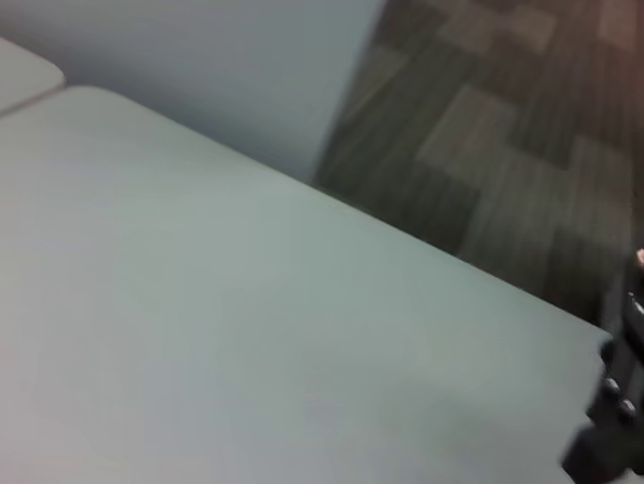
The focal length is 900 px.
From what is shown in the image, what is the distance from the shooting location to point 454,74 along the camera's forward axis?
3.315 meters

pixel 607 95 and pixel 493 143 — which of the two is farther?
pixel 607 95

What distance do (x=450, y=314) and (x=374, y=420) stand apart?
140 millimetres

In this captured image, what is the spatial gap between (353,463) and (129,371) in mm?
120

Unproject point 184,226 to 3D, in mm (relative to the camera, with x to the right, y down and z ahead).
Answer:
(-88, -10, 577)

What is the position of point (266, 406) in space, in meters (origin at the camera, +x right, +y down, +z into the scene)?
(-0.029, 0.084, 0.462)

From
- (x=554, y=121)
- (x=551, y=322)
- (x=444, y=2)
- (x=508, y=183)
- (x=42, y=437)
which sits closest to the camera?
(x=42, y=437)

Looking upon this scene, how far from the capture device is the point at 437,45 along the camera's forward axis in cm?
353.5

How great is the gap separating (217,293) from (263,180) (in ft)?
0.519

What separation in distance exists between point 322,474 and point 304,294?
14.8cm

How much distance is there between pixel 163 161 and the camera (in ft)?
2.096

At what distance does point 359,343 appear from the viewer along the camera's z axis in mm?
536

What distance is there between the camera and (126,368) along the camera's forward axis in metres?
0.449

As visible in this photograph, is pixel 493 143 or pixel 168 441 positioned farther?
pixel 493 143

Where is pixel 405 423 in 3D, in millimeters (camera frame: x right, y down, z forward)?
(45, 98, 490)

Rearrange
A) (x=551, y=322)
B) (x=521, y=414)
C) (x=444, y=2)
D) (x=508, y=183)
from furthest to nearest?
(x=444, y=2), (x=508, y=183), (x=551, y=322), (x=521, y=414)

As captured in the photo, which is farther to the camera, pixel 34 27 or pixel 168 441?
pixel 34 27

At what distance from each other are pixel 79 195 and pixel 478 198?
203.0cm

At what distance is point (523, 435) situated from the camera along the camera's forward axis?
51.6cm

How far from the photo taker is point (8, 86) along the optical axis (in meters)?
0.652

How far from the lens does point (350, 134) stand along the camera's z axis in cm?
257.2

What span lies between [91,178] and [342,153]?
6.173 feet

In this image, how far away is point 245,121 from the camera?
71.9 cm
